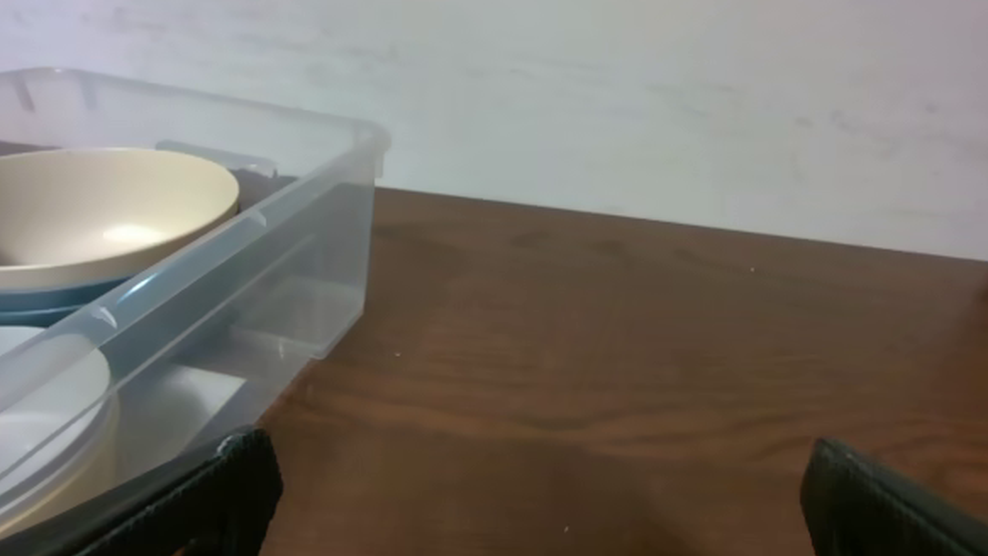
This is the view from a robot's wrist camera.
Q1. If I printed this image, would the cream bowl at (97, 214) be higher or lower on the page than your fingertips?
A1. Higher.

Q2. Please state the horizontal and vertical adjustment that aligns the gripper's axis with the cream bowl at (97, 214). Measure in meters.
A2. Left: 0.305 m; down: 0.046 m.

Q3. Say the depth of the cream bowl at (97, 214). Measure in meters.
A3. Approximately 0.379 m.

